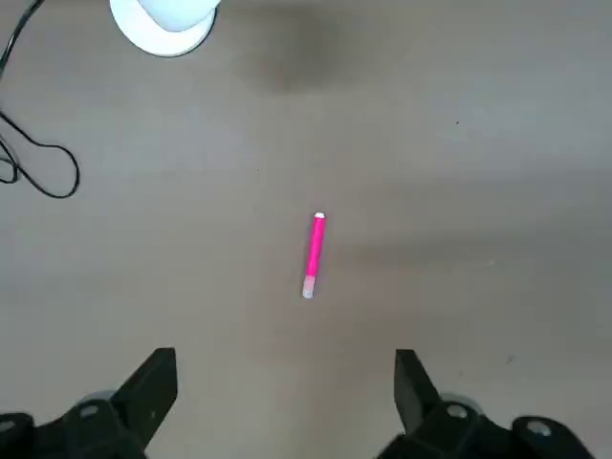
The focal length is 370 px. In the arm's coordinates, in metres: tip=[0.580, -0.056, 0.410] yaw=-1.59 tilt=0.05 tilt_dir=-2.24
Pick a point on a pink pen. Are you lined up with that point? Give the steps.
Pink pen: pixel (317, 233)
Going straight down, the gripper lands at: (296, 225)
Error right in the image ≈ 0.032 m
Error up in the image ≈ -0.010 m
Image right, in the arm's axes = (cos(yaw), sin(yaw)) = (cos(-1.59), sin(-1.59)) = (-0.019, -1.000)
Image up, in the arm's axes = (-sin(yaw), cos(yaw)) = (1.000, -0.019)
Move = error right × image right + error up × image up = 0.032 × (-0.019, -1.000) + (-0.010) × (1.000, -0.019) = (-0.011, -0.032) m
New position = tip + move = (0.580, -0.056) + (-0.011, -0.032) = (0.569, -0.088) m
Length of the move = √((-0.011)² + (-0.032)²) = 0.034 m
Lined up (within 0.02 m)? 0.034 ≥ 0.02, so no
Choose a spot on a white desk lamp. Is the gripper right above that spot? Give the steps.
White desk lamp: pixel (164, 28)
Going straight down, the gripper lands at: (296, 225)
Error right in the image ≈ -0.097 m
Error up in the image ≈ 0.188 m
Image right, in the arm's axes = (cos(yaw), sin(yaw)) = (cos(-1.59), sin(-1.59)) = (-0.019, -1.000)
Image up, in the arm's axes = (-sin(yaw), cos(yaw)) = (1.000, -0.019)
Move = error right × image right + error up × image up = -0.097 × (-0.019, -1.000) + 0.188 × (1.000, -0.019) = (0.190, 0.093) m
New position = tip + move = (0.580, -0.056) + (0.190, 0.093) = (0.770, 0.037) m
Length of the move = √(0.190² + 0.093²) = 0.212 m
Lined up (within 0.02 m)? 0.212 ≥ 0.02, so no
